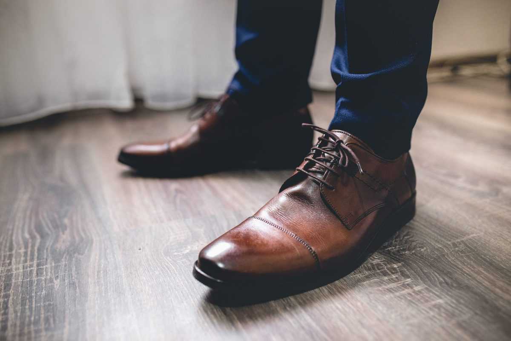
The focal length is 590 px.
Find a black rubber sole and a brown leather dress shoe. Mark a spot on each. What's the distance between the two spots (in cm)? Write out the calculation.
Black rubber sole: pixel (317, 276), depth: about 60.2 cm
Brown leather dress shoe: pixel (316, 218), depth: about 62.6 cm
Offset in the image plane: about 5.8 cm
Depth offset = 62.6 - 60.2 = 2.4 cm
Straight-line distance = sqrt(offset in the image plane^2 + depth offset^2) = sqrt(5.8^2 + 2.4^2) = 6.3 cm
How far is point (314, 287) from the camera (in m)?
0.606
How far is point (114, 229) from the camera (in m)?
0.737
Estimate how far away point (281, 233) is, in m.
0.604
